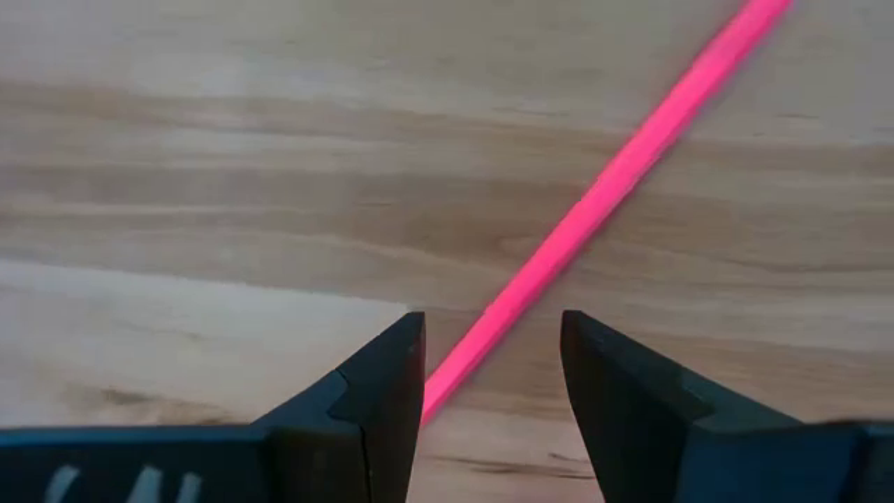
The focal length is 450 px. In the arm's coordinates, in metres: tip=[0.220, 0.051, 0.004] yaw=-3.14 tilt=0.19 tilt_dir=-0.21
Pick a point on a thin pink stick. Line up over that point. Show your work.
Thin pink stick: pixel (731, 46)
Where the gripper would land: (505, 306)
Error right in the image ≈ 0.046 m
Error up in the image ≈ 0.064 m
Image right, in the arm's axes = (cos(yaw), sin(yaw)) = (cos(-3.14), sin(-3.14)) = (-1.000, -0.002)
Image up, in the arm's axes = (-sin(yaw), cos(yaw)) = (0.002, -1.000)
Move = error right × image right + error up × image up = 0.046 × (-1.000, -0.002) + 0.064 × (0.002, -1.000) = (-0.046, -0.064) m
Target = tip + move = (0.220, 0.051) + (-0.046, -0.064) = (0.174, -0.013) m
Distance to move = √((-0.046)² + (-0.064)²) = 0.079 m
Already lined up (within 0.02 m)? 0.079 ≥ 0.02, so no
